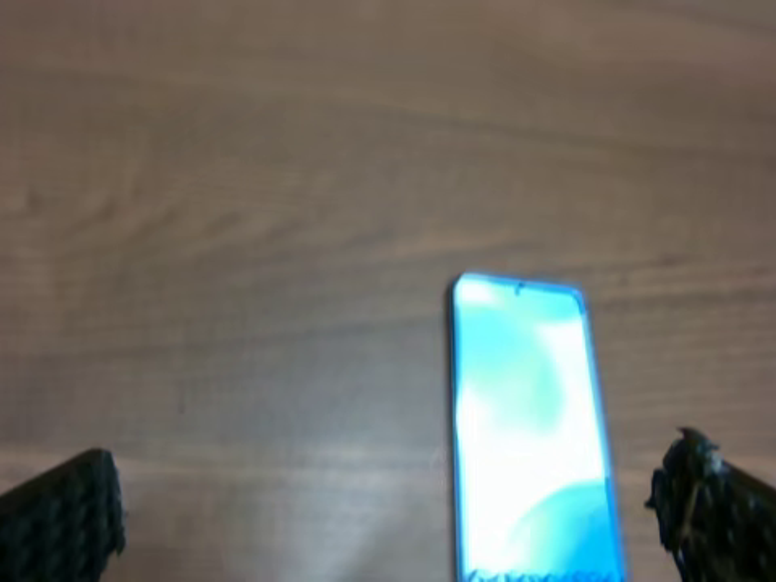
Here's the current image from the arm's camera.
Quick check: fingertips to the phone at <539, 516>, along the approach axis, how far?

Roughly 93 mm ahead of the tips.

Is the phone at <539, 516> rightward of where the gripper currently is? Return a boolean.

true

